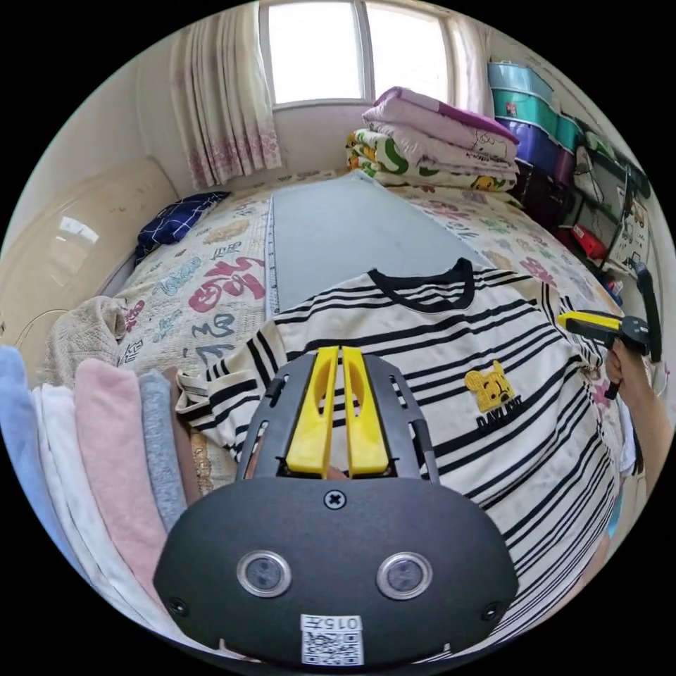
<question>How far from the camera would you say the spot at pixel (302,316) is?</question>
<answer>27.4 cm.</answer>
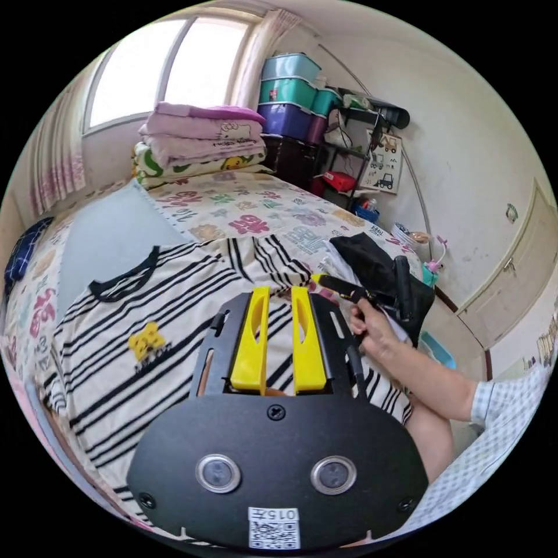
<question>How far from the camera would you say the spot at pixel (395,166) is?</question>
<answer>122.8 cm.</answer>
